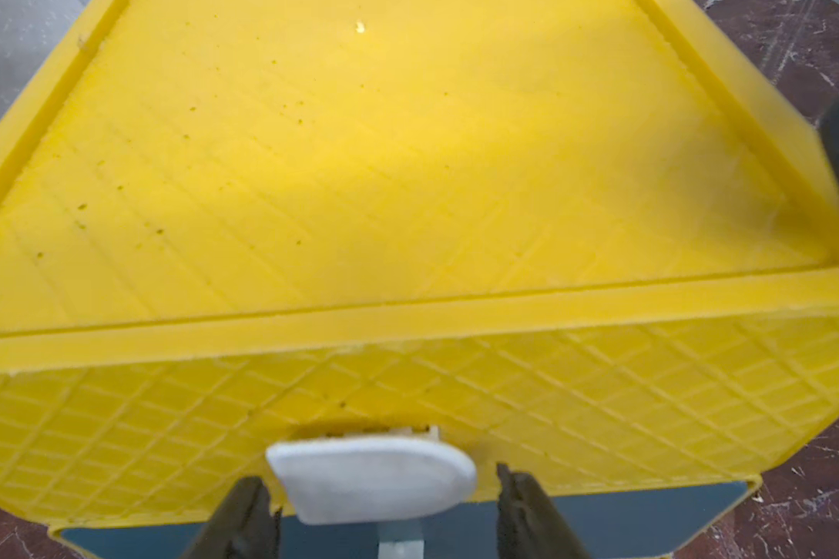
- To aim at the yellow plastic drawer housing at column 388, row 169, where should the TCP go, across and up or down? [centimeters] A rough figure will do.
- right by 0 centimetres, up by 4 centimetres
- Along the direction of approach, how far does the yellow plastic drawer housing at column 388, row 169 lie ahead of the tips? [centimeters] A rough figure will do.
- 4 centimetres
